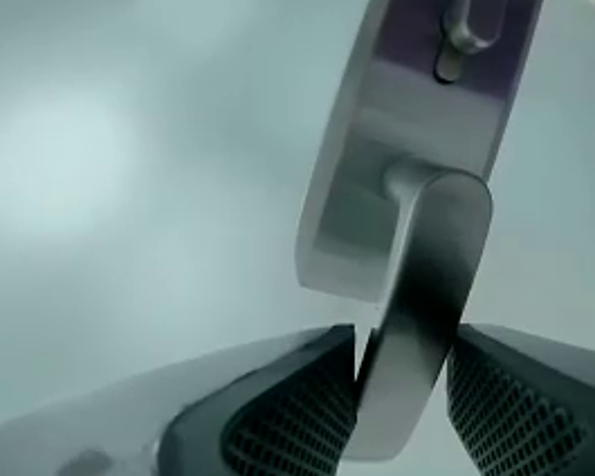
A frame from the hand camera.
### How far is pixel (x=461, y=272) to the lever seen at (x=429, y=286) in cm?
1.0

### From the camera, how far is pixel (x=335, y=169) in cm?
11.7

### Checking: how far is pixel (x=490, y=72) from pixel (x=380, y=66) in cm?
4.1

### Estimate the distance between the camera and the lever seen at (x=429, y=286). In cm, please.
8.7

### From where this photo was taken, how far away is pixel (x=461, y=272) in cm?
8.7

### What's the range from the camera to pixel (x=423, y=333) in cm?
9.1

